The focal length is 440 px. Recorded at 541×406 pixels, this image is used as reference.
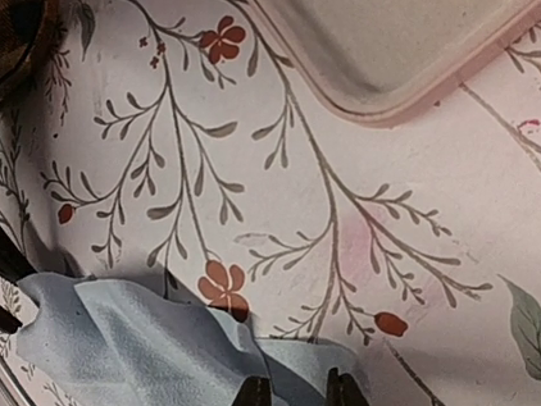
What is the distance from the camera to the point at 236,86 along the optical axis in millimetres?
122

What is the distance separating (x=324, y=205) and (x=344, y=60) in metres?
0.036

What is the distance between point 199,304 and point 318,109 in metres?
0.067

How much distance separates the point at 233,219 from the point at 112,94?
0.068 m

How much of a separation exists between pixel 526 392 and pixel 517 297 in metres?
0.024

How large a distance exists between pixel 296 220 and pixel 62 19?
138mm

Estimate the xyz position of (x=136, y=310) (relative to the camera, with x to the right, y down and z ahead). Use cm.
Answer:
(-4.0, 3.3, 12.6)

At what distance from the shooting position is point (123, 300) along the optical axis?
12.8 centimetres

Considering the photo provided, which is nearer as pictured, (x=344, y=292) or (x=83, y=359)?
(x=344, y=292)

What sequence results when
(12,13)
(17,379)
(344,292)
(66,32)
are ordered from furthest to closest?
(17,379), (66,32), (12,13), (344,292)

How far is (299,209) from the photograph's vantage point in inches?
4.44

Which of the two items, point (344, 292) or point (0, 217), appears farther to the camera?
point (0, 217)

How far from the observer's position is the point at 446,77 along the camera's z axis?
8.1 cm

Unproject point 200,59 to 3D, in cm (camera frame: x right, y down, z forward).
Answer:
(-2.2, -4.3, 12.8)

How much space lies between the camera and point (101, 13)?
0.151m

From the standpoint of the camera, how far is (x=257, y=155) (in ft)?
0.388

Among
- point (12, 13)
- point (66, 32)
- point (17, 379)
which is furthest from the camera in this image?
point (17, 379)

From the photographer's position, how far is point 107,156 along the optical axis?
14.7 cm

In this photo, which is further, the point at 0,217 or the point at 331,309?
the point at 0,217

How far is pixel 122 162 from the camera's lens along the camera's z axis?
0.143 m

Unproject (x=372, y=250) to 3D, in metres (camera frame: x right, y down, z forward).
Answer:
(0.025, 0.012, 0.104)

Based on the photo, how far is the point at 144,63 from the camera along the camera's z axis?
5.48 inches
